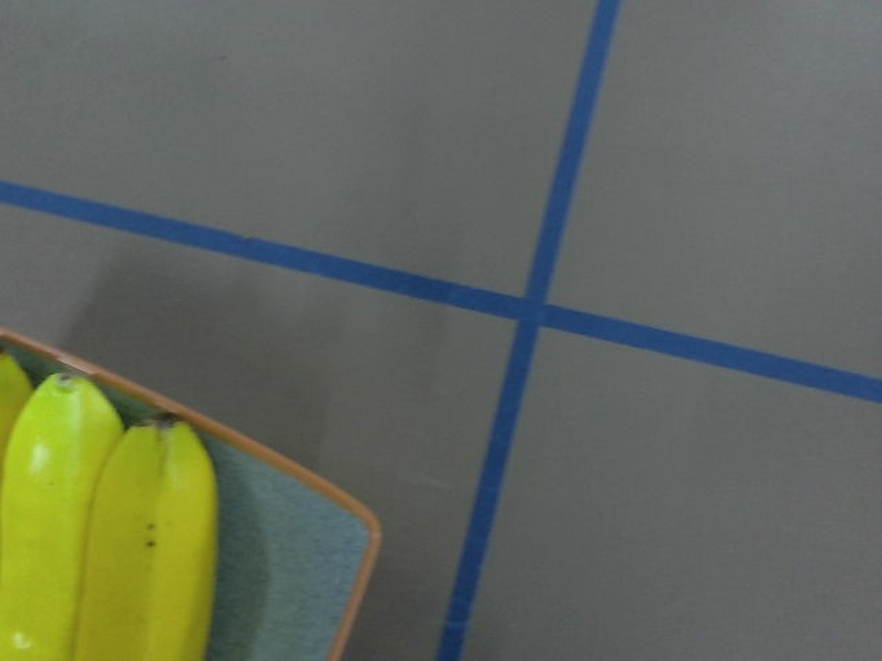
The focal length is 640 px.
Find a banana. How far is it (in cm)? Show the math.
Location: (152, 547)
Edges: (89, 534), (215, 550)
Size in pixels = sqrt((215 - 89)^2 + (550 - 534)^2) = 127 px
Physical size: about 4.1 cm
Distance = focal length * physical size / size in pixels = 640 * 4.1 / 127 = 20.7 cm
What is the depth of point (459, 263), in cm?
28.5
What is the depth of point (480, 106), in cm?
28.7
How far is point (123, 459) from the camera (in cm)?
21.3
